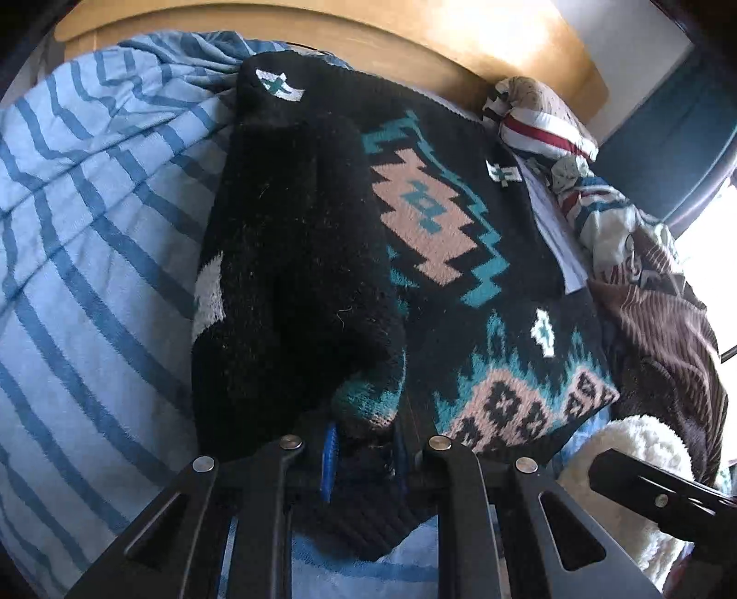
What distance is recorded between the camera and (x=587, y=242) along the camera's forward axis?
19.89 inches

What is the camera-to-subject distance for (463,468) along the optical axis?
0.201ft

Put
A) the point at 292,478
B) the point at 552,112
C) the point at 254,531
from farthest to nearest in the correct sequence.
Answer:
the point at 552,112 → the point at 292,478 → the point at 254,531

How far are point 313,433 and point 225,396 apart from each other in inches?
1.98

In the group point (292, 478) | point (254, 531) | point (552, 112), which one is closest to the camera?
point (254, 531)

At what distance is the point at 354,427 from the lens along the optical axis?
8.9cm

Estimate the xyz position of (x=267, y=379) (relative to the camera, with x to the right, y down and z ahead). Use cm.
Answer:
(-4.0, 2.9, 11.1)

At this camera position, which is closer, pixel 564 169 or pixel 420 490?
pixel 420 490

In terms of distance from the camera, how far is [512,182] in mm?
379

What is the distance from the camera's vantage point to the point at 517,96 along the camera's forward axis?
46.7 centimetres

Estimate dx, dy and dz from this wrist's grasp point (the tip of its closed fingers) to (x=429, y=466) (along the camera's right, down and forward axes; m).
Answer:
(0.018, 0.008, -0.063)

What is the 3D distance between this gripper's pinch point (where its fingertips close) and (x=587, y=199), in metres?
0.733

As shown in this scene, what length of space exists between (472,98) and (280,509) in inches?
30.81

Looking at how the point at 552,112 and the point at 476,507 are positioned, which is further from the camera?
the point at 552,112

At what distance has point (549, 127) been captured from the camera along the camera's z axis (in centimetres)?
45.4

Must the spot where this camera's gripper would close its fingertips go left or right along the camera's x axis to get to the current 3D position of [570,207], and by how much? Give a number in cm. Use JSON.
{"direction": "right", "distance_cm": 52.0}

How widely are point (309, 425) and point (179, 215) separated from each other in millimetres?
187

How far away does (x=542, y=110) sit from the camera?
1.454ft

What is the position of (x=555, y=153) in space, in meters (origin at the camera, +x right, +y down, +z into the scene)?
(0.467, -0.385, 0.497)

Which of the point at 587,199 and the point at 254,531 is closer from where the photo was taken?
the point at 254,531

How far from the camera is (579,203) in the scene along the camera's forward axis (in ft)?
1.700

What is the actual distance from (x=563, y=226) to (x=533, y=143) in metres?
0.213

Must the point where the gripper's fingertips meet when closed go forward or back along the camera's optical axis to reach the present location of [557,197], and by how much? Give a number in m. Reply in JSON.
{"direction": "forward", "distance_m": 0.447}

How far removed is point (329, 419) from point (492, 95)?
30.68 inches

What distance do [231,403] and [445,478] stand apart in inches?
3.48

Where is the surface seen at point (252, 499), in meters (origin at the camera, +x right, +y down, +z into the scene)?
(-0.026, 0.043, 0.051)

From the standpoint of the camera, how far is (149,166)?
0.555 ft
